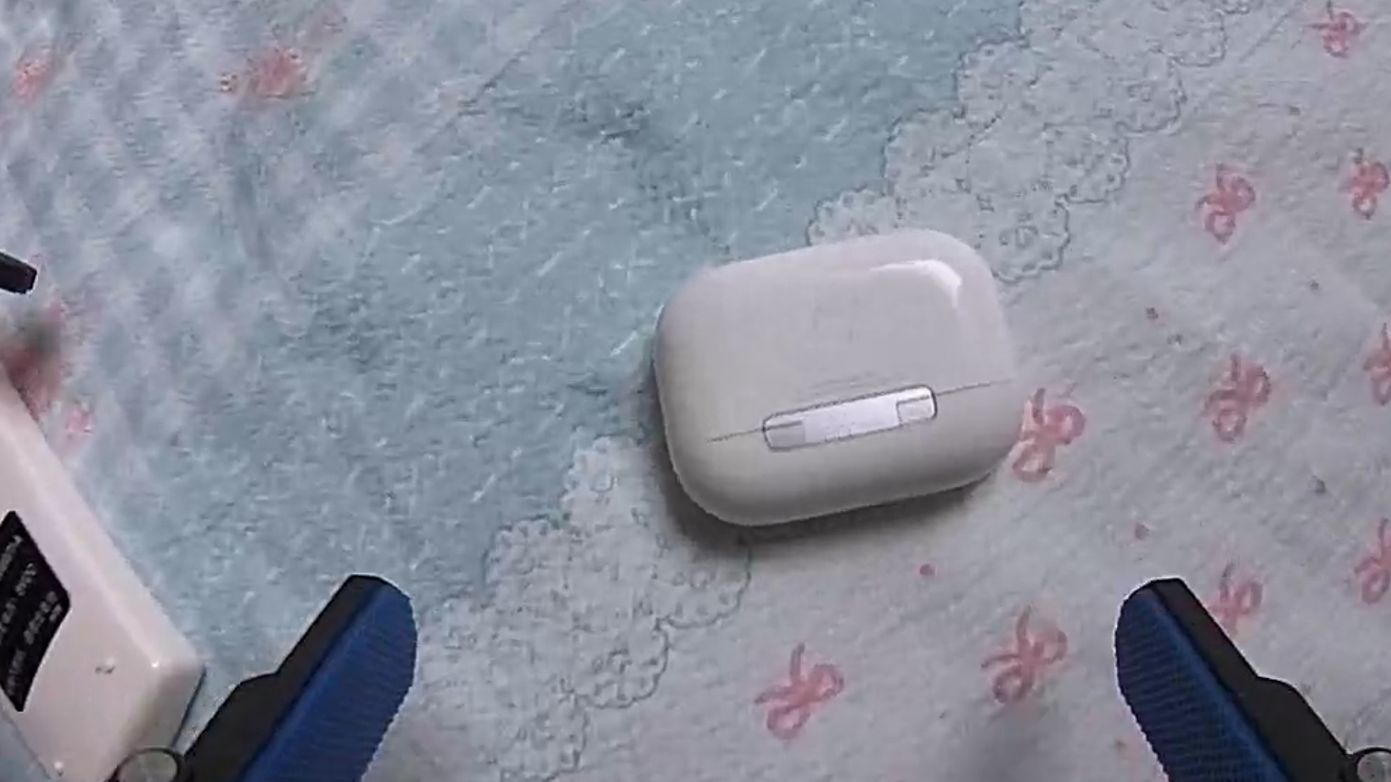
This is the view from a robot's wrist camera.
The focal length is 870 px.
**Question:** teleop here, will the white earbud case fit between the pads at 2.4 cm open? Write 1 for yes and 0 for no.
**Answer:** 0

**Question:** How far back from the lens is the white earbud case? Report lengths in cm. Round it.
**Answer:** 13 cm.

